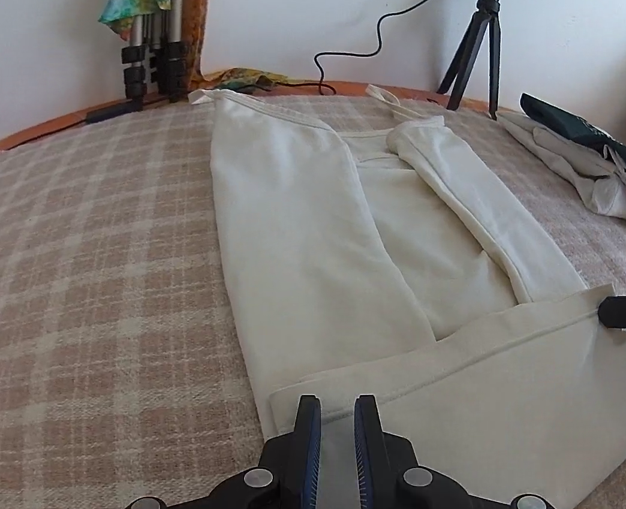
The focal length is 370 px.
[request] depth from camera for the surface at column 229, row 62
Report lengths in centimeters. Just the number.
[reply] 42.3
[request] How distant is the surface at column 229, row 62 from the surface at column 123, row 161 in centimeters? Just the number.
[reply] 23.3
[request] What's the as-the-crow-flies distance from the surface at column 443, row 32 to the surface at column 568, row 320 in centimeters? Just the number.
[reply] 47.1
